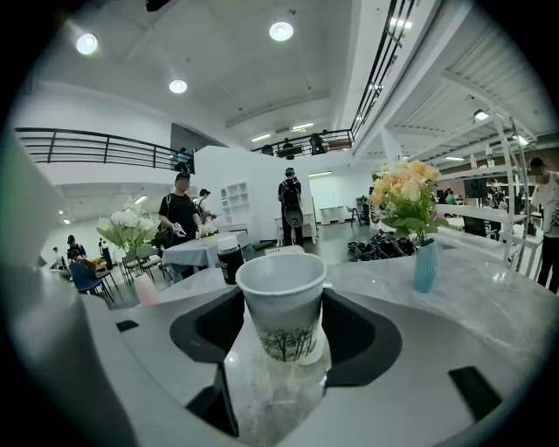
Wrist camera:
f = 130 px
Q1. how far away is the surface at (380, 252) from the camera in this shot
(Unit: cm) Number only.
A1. 175.5

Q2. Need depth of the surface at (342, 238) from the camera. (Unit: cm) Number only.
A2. 314.2

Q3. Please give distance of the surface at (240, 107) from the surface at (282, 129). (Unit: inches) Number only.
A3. 85.1

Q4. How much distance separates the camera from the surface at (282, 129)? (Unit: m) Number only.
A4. 5.533

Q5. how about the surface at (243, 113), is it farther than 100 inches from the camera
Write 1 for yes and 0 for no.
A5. 1

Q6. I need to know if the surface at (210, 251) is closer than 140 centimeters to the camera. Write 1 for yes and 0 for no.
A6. 1

